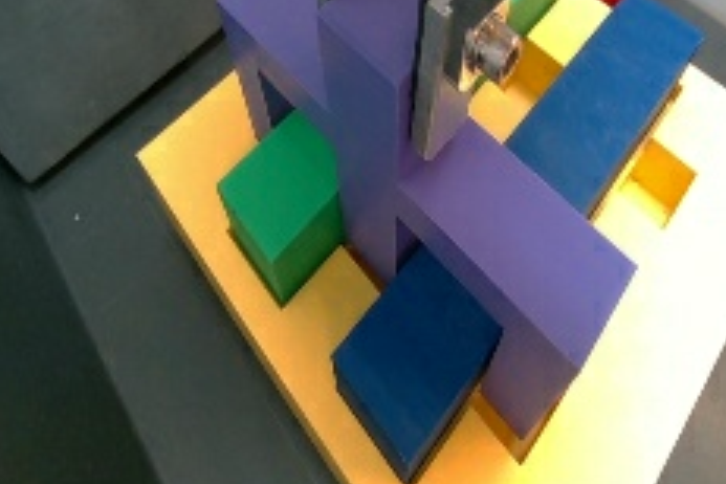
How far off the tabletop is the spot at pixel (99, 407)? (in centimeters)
It's 1.5cm up.

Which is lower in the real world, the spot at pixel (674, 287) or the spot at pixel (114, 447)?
The spot at pixel (114, 447) is lower.

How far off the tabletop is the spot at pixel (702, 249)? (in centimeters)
It's 5.3cm up.

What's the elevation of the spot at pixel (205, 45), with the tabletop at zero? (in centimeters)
It's 0.0cm up.

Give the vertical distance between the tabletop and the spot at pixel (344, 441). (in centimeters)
Its height is 5.3cm.

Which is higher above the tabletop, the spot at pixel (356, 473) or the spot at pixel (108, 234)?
The spot at pixel (356, 473) is higher.

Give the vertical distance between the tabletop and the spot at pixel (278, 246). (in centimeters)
Its height is 8.1cm.

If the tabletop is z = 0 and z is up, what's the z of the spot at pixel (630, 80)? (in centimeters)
It's 8.1cm up.

